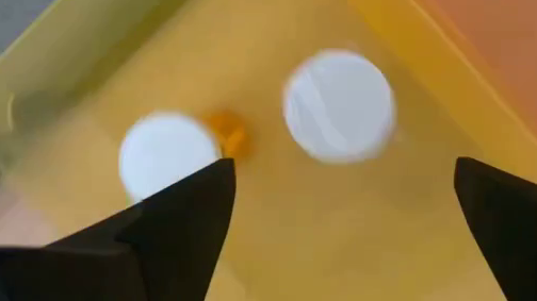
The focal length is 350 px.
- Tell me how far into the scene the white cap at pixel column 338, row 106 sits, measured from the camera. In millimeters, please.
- 141 millimeters
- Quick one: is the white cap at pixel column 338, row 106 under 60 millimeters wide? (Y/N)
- Y
